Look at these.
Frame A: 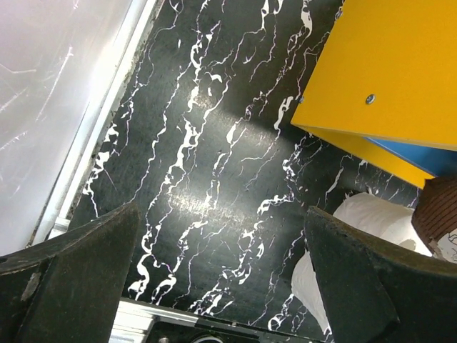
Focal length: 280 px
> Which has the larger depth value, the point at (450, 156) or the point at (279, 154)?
The point at (279, 154) is further away.
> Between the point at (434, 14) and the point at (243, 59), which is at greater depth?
That's the point at (243, 59).
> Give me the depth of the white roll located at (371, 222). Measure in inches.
That's 15.9 inches.
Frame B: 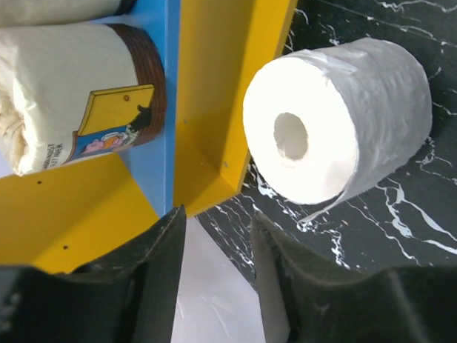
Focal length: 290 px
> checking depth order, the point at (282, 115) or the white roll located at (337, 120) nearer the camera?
Should be the white roll located at (337, 120).
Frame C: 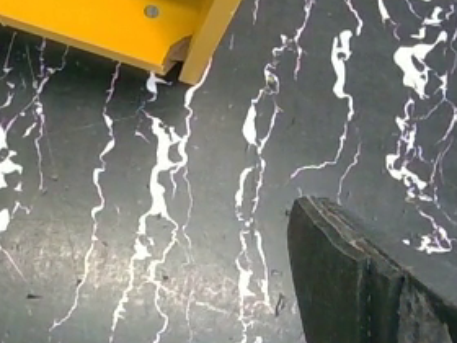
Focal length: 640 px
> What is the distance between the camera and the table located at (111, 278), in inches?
14.7 inches or so.
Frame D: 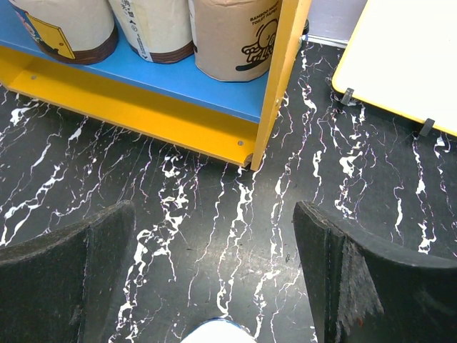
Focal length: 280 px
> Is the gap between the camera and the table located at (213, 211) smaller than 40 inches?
yes
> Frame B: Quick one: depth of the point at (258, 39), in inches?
It's roughly 12.8 inches from the lens.
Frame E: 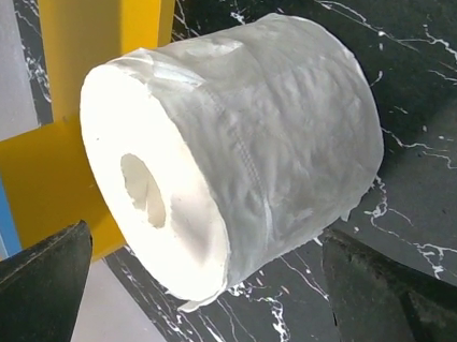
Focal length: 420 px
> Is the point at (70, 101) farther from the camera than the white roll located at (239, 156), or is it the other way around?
I think the point at (70, 101).
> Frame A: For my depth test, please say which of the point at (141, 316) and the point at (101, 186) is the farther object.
I think the point at (141, 316).
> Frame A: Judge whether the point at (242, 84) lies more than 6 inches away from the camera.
yes
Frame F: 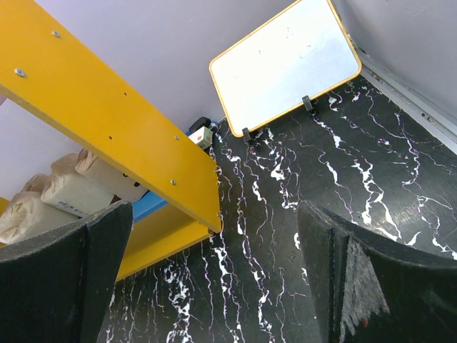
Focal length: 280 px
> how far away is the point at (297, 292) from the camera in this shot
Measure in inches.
About 15.7 inches.
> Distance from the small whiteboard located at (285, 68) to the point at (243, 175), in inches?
About 9.6 inches.
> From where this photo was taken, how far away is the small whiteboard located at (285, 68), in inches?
23.4 inches, roughly.
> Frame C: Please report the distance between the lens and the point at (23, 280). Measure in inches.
It's roughly 14.2 inches from the lens.
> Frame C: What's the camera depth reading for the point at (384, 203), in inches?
17.0 inches, roughly.
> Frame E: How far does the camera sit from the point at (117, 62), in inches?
Somewhere near 6.3 inches.
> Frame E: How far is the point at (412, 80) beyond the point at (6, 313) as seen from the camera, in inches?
About 3.7 inches.
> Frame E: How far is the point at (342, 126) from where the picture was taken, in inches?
It's 7.0 inches away.
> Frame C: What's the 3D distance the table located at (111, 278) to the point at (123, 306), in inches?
Roughly 0.7 inches in a straight line.
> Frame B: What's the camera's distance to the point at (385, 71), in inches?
The depth is 7.6 inches.
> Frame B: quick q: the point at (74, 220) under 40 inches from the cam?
yes
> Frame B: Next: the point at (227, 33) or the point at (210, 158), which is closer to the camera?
The point at (227, 33), I think.
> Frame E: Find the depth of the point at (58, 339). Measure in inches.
The point at (58, 339) sits about 4.5 inches away.
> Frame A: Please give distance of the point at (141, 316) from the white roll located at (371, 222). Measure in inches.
The distance is about 14.6 inches.
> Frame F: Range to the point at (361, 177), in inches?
It's about 17.1 inches away.
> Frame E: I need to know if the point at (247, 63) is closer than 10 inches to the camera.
yes
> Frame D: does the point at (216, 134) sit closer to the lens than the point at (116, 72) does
no
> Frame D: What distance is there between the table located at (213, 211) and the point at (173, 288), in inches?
They're about 4.9 inches apart.
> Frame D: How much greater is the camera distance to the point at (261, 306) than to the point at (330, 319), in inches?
The point at (261, 306) is 11.2 inches farther back.
